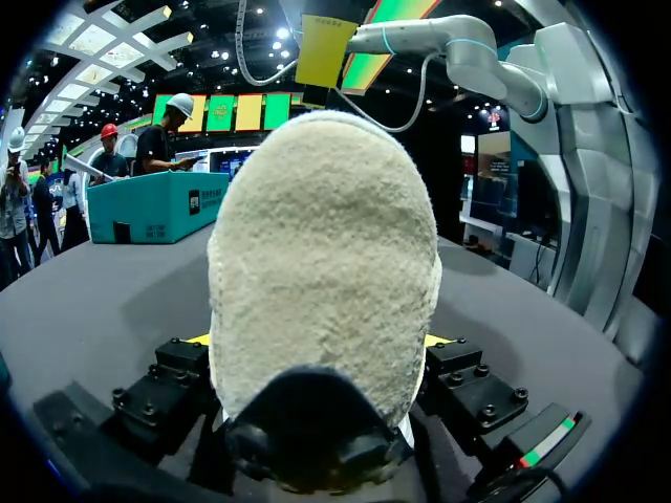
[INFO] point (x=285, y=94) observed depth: 434.3 cm.
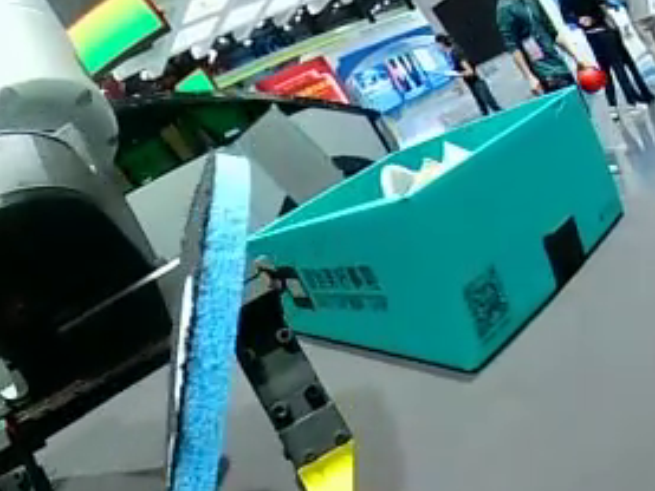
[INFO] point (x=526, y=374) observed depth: 32.8 cm.
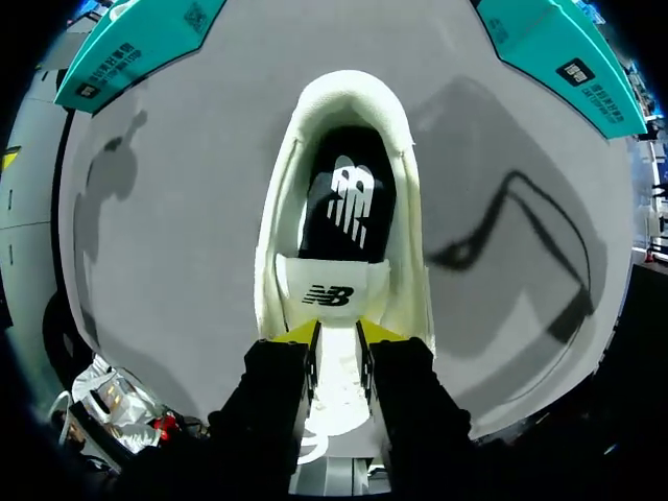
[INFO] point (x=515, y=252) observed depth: 18.4 cm.
